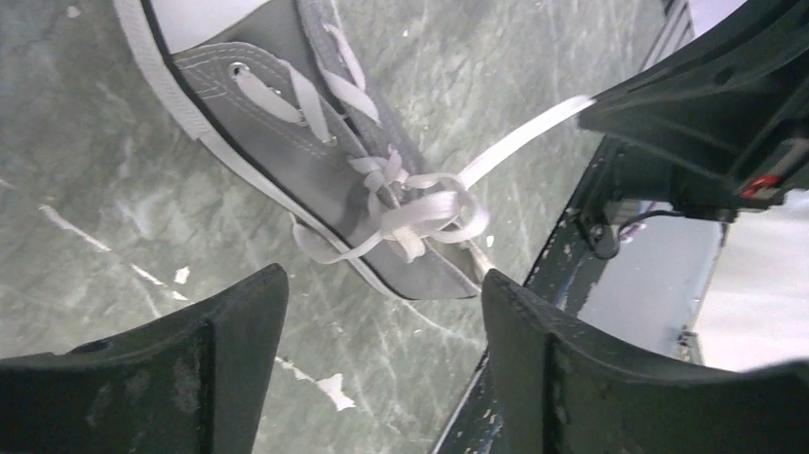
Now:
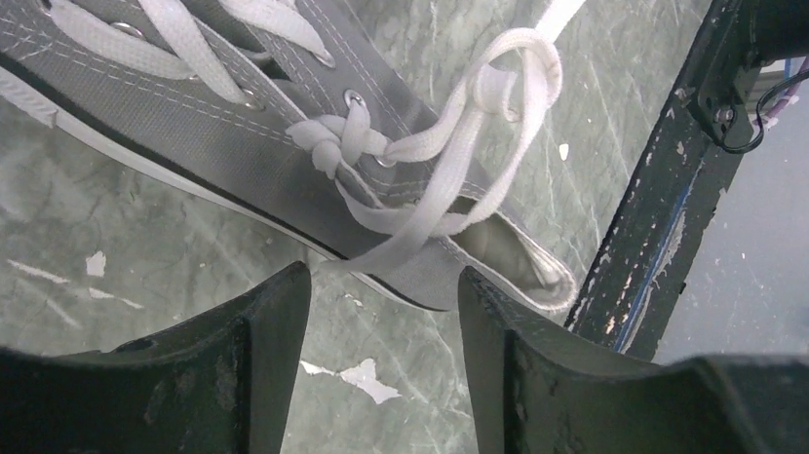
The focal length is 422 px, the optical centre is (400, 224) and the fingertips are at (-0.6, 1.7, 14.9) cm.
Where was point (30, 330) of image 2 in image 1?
[130, 315]
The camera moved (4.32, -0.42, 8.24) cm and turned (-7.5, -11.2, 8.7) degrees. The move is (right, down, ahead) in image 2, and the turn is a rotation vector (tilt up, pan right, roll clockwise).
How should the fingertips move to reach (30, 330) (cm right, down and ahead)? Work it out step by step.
Same point in image 1: (130, 315)
Lens distortion: small
Without the rotation = (130, 315) rotated by (7.5, 11.2, -8.7) degrees = (249, 282)
Disparity in x = 249 - 30 = 219 px
Pixels from centre = 249 - 400 = -151 px
Depth = (focal length * move right - pixels from centre * move ahead) / disparity = (422 * 4.32 - (-151) * 8.24) / 219 = (1823.04 - (-1244.24)) / 219 = 3067.28 / 219 = 14.0 cm
Right of the camera: about -12.5 cm
Down from the camera: about 3.6 cm
From the fingertips = (right, down, depth) - fingertips = (-12.5, 3.6, 14.0) - (-0.6, 1.7, 14.9) = (-11.9, 1.9, -0.9) cm
Between the fingers? no
